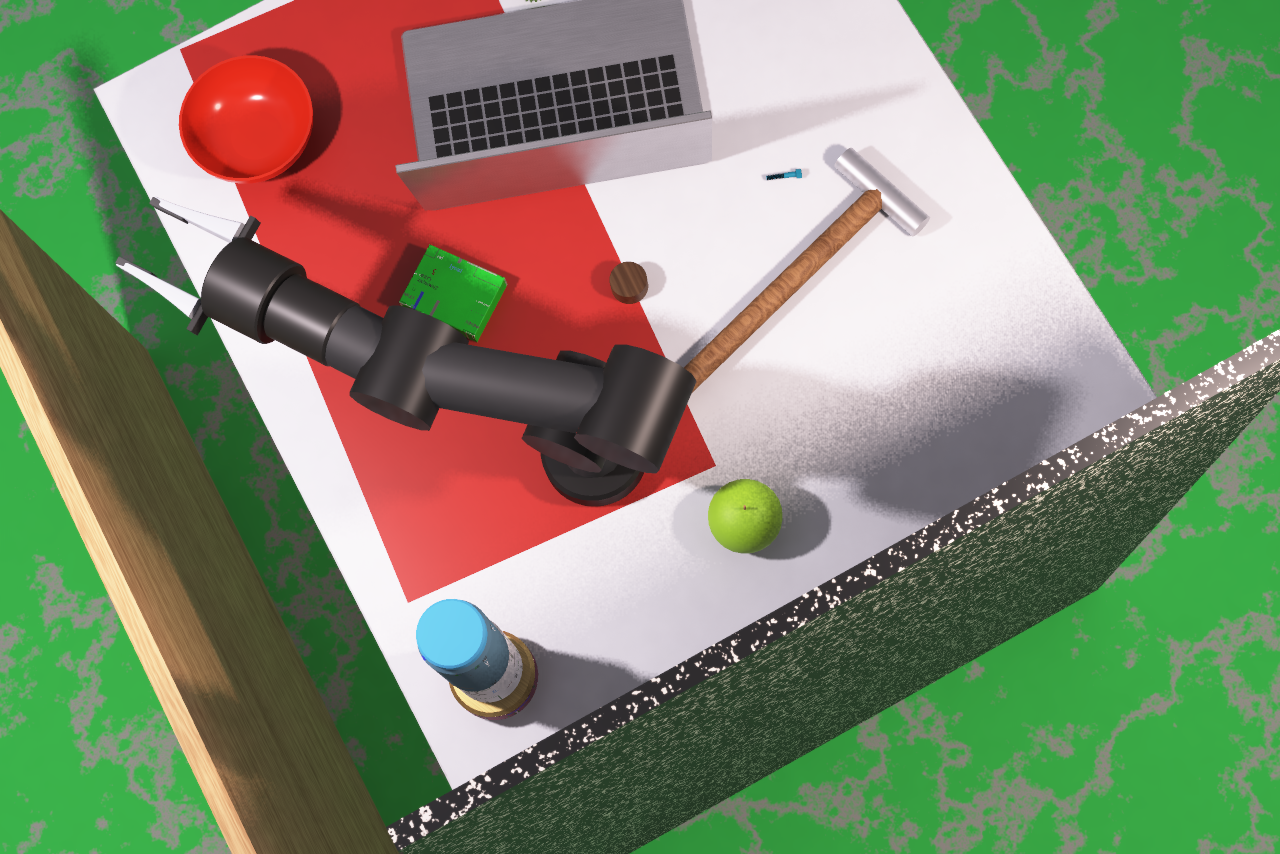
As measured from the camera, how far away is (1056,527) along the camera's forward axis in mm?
1745

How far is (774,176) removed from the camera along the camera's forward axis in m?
2.036

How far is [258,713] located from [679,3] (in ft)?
2.949

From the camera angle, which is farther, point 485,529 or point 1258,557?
point 1258,557

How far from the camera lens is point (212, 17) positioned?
115.20 inches

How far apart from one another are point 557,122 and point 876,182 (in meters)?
0.341

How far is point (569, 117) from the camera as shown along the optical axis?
2.061 metres

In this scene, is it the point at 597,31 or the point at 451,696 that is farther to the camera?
the point at 597,31

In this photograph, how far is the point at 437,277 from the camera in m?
2.015

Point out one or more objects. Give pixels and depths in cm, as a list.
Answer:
- jar [462,645]: 163.5 cm
- cylinder [628,282]: 199.9 cm

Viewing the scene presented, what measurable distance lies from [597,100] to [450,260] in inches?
9.19

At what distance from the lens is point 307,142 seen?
2044 millimetres

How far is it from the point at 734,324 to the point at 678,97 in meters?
0.261

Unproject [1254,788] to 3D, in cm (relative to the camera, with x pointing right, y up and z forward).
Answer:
(79.8, -46.9, 254.3)

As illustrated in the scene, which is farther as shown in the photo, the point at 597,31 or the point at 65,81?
the point at 65,81

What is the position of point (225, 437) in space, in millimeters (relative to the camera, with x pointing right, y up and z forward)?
(-583, -15, 2756)

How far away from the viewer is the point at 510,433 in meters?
1.990

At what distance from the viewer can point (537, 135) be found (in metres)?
2.058
